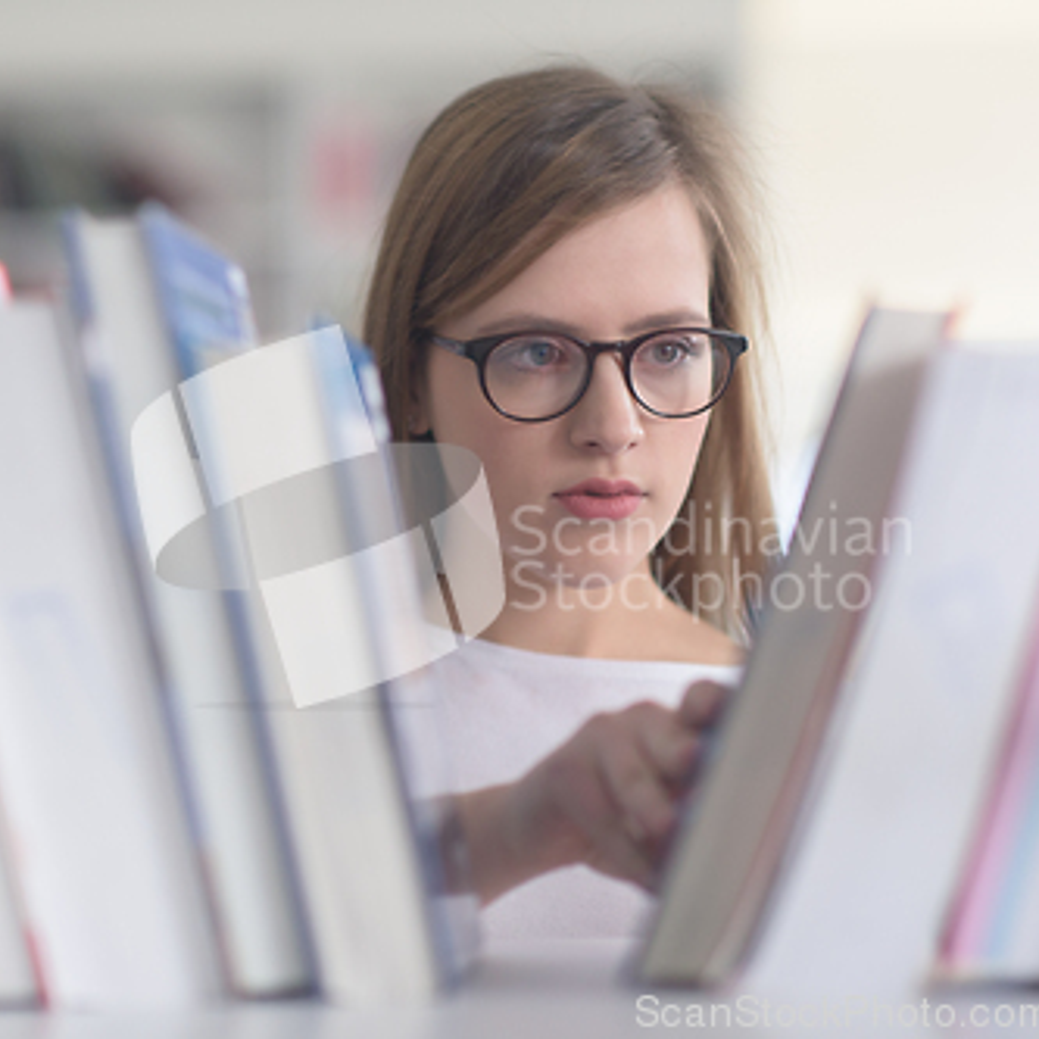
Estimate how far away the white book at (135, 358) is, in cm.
146.4
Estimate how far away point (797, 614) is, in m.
1.455
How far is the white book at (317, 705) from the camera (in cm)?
146.3
